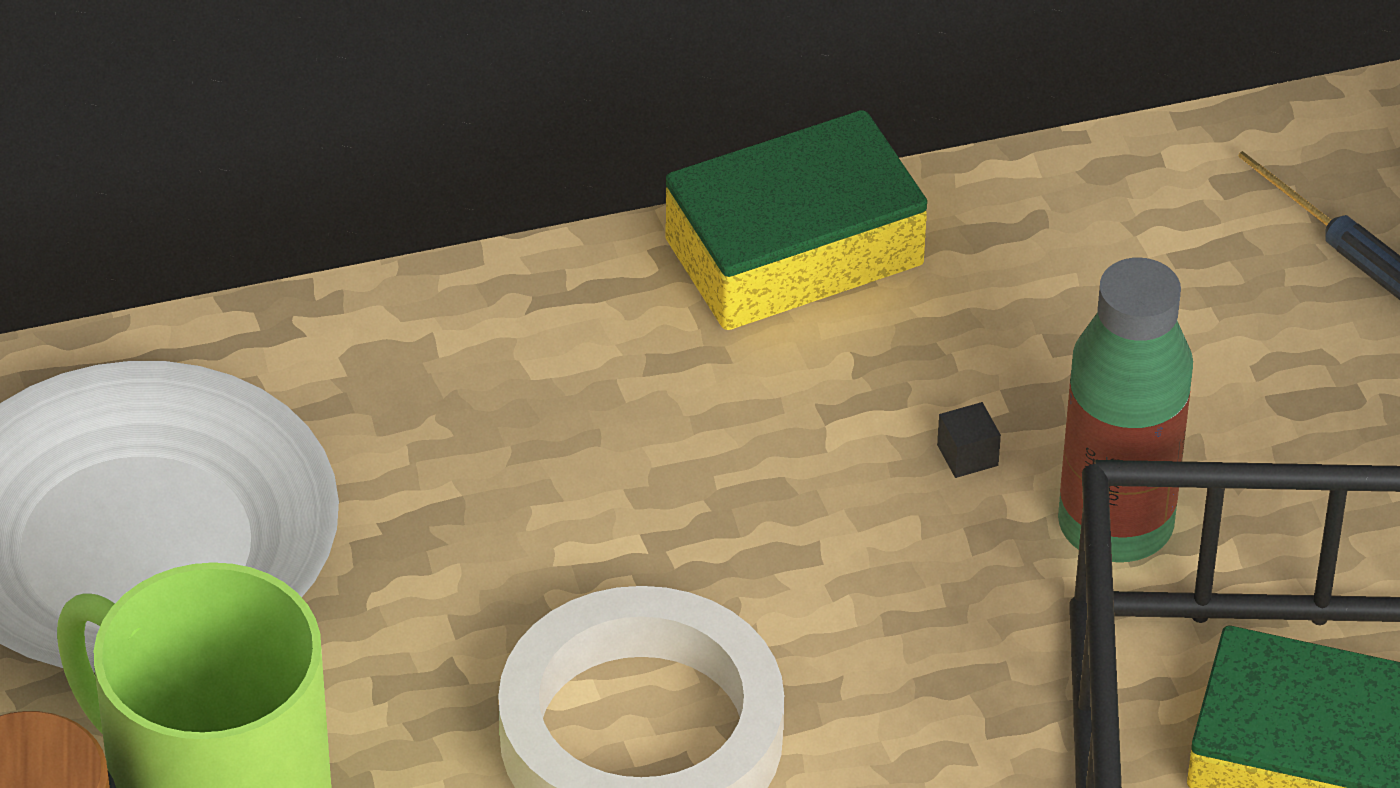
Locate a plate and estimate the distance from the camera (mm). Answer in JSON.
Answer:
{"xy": [149, 489], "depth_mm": 2030}

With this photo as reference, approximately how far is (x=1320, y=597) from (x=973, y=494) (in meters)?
0.145

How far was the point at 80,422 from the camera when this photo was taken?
2042 mm

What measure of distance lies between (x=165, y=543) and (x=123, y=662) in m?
0.150

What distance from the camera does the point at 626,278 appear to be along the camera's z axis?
6.931 ft

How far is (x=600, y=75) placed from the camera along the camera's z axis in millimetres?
2275

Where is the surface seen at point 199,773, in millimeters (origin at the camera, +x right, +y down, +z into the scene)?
(-174, 132, 1823)

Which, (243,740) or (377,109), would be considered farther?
(377,109)

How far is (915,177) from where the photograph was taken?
2152mm

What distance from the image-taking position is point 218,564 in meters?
1.861

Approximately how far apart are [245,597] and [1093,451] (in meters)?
0.332

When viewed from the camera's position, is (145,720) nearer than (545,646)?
Yes

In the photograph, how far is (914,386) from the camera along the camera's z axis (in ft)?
6.807

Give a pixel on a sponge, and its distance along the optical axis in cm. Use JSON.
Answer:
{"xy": [795, 219], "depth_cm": 208.3}

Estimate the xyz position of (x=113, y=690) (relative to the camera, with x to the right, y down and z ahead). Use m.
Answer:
(-0.209, 0.106, 1.864)

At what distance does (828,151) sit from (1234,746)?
32.8 cm

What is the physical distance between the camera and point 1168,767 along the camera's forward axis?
1.949 m

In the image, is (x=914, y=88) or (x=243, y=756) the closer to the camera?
(x=243, y=756)

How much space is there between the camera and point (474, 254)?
2121mm
